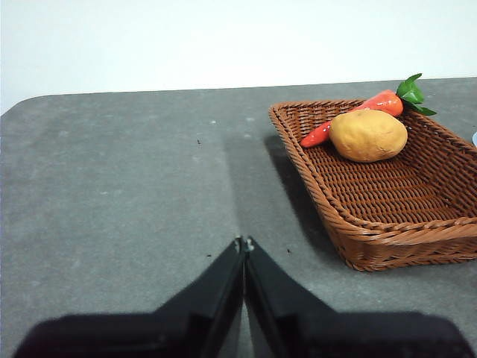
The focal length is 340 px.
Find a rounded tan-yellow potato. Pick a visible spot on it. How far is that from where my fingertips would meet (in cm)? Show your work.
Where the fingertips would meet: at (244, 247), depth: about 13.3 cm
Rounded tan-yellow potato: at (367, 136), depth: about 39.5 cm
Forward = object depth - fingertip depth = 39.5 - 13.3 = 26.2 cm
Right of the fingertips: about 14.3 cm
Down from the fingertips: about -7.7 cm
Distance = sqrt(forward^2 + right^2 + down^2) = sqrt(26.2^2 + 14.3^2 + (-7.7)^2) = 30.8 cm
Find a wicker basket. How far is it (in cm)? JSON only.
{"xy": [403, 210], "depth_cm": 34.7}
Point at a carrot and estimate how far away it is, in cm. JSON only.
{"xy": [390, 102], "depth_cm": 45.0}
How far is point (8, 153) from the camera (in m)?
0.461
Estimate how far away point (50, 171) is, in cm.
42.1
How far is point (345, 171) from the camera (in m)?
0.414
